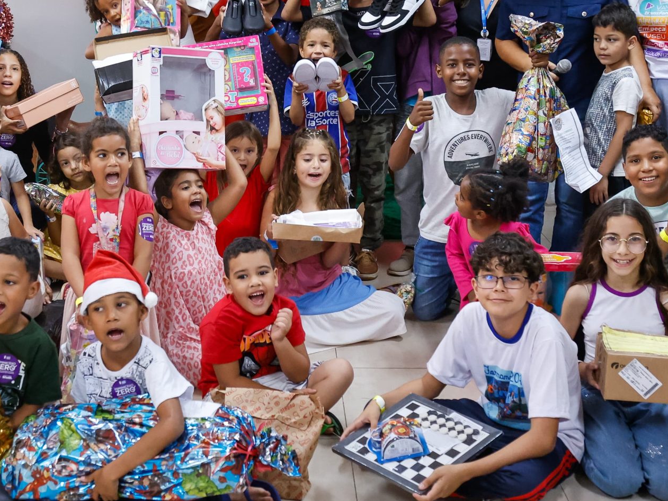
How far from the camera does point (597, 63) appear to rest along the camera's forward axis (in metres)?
4.45

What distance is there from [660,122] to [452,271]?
45.3 inches

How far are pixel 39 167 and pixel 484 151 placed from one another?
2017 millimetres

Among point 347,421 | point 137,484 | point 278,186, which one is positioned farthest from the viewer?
point 278,186

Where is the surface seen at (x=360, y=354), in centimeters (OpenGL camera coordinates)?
(10, -40, -406)

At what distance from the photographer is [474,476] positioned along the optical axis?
2882 mm

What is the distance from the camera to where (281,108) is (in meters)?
4.67

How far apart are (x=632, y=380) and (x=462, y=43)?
1.76 meters

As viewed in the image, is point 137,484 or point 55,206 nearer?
point 137,484

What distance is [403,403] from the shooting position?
3.10 meters

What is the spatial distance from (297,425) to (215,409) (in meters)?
0.30

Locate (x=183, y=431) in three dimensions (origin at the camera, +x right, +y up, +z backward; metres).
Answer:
(-0.40, -0.48, -2.73)

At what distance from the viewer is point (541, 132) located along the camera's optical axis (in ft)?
13.6

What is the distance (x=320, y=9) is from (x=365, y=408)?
196cm

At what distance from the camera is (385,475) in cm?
289

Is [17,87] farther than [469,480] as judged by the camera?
Yes

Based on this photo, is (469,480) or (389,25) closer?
(469,480)

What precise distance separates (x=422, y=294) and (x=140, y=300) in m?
1.85

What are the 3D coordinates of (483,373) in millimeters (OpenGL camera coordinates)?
(430, -355, -3080)

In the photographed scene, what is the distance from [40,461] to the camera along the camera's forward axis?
272cm

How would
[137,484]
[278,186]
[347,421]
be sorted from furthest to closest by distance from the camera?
[278,186] → [347,421] → [137,484]

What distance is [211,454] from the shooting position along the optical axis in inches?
106

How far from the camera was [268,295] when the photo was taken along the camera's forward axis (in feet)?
10.3
